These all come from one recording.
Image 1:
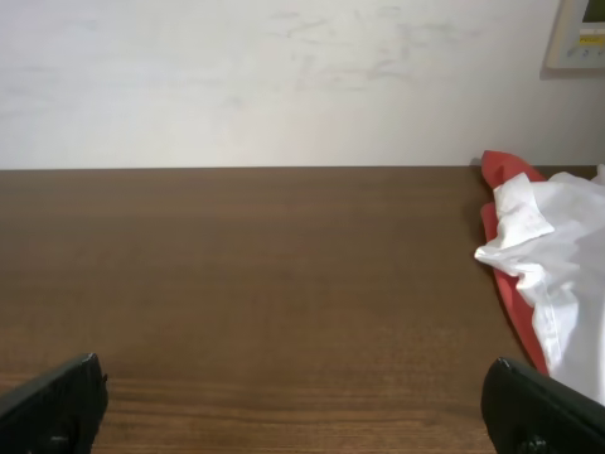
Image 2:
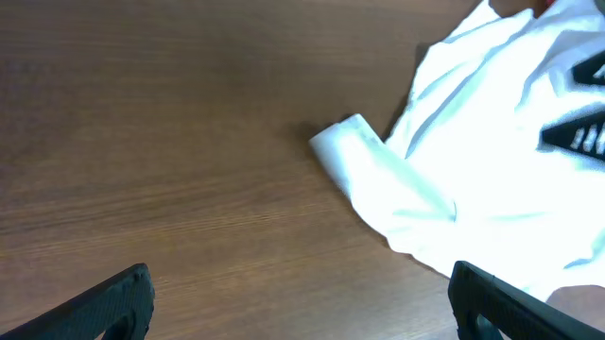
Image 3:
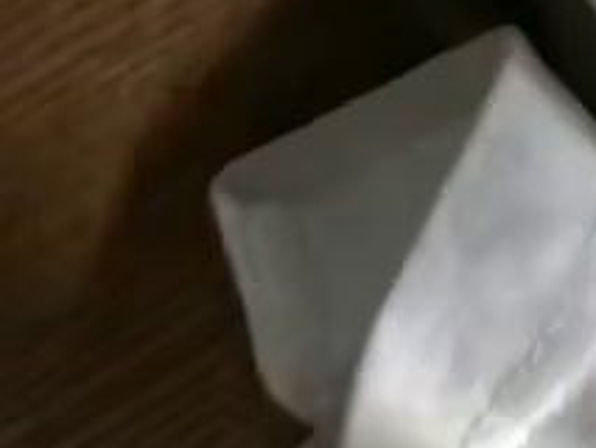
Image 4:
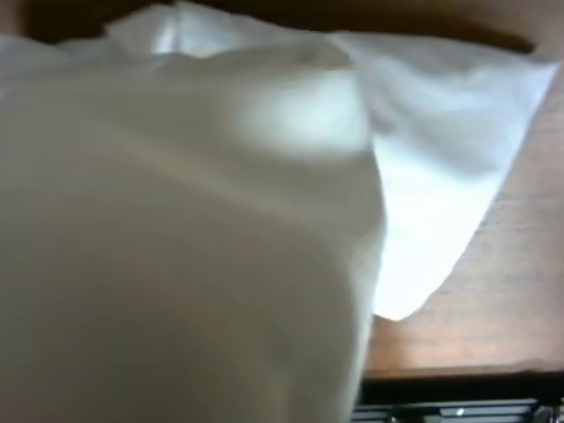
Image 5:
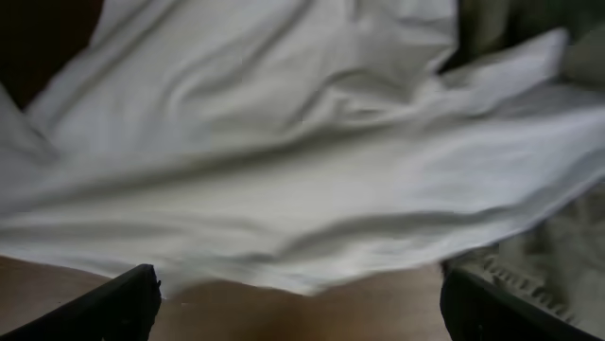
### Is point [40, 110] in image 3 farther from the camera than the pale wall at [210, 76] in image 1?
nope

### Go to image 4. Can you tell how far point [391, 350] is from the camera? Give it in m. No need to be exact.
0.33 meters

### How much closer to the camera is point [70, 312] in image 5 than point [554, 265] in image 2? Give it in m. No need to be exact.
0.35 meters

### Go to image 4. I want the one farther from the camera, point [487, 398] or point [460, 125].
point [487, 398]

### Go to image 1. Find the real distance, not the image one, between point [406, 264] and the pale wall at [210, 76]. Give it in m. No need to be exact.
0.37 meters

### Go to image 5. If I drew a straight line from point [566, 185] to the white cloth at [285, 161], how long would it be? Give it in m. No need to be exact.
0.27 meters

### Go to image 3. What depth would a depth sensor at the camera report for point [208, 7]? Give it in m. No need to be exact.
0.10 meters

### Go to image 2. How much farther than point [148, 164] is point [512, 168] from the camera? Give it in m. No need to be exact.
0.15 meters

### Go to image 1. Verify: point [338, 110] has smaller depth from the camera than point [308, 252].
nope

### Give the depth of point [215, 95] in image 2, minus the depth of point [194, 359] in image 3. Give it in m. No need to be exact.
0.23 meters

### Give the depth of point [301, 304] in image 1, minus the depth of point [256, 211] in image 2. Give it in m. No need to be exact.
0.05 meters

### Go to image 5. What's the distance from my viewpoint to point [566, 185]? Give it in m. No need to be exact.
0.28 meters

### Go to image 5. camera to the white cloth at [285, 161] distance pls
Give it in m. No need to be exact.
0.32 meters

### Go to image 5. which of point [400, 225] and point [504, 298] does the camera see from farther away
point [400, 225]

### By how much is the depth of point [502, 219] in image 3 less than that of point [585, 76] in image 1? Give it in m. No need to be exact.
0.48 meters

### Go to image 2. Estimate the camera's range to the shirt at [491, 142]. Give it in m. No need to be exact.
0.45 meters

